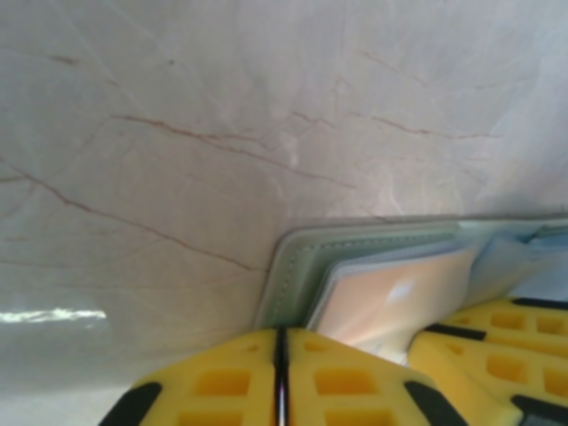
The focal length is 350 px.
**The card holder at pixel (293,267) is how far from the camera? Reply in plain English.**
Along the camera's viewing axis, the card holder at pixel (293,267) is 81 millimetres out.

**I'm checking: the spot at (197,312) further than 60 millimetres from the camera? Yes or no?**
yes

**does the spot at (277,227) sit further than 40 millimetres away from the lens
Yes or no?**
yes

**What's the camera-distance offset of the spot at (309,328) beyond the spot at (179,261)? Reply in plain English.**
Compared with the spot at (179,261), the spot at (309,328) is farther from the lens by 22 millimetres.

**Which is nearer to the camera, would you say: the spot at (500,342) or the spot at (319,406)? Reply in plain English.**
Out of the spot at (500,342) and the spot at (319,406), closest to the camera is the spot at (319,406).

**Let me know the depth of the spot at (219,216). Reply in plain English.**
The spot at (219,216) is at a depth of 66 millimetres.

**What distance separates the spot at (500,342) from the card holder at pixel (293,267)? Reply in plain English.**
Measured point to point, the spot at (500,342) and the card holder at pixel (293,267) are 80 millimetres apart.

